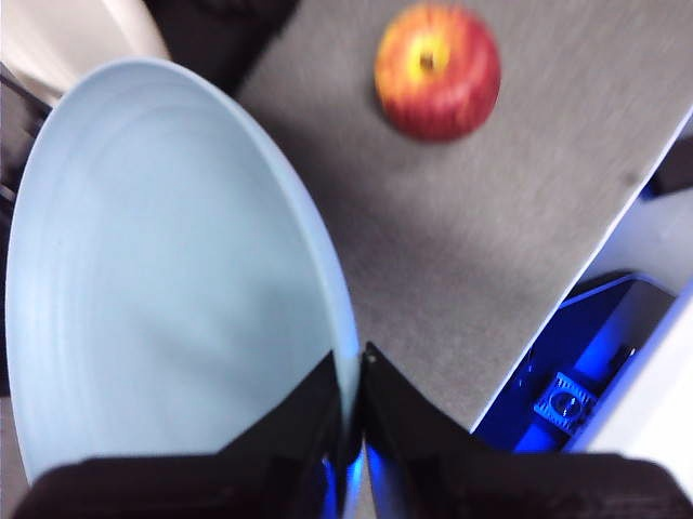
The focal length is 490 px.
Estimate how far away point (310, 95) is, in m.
0.354
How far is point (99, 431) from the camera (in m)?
0.216
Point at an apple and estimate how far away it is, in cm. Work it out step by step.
Location: (436, 60)
Edge pixels: (375, 71), (499, 71)
Size in the image = 499 - 375 = 124 px
Physical size ≈ 7.1 cm
Depth = focal length · physical size / size in the image = 490 · 7.1 / 124 = 28.1 cm
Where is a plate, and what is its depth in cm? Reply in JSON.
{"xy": [177, 287], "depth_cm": 20.2}
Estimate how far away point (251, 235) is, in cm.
17.7
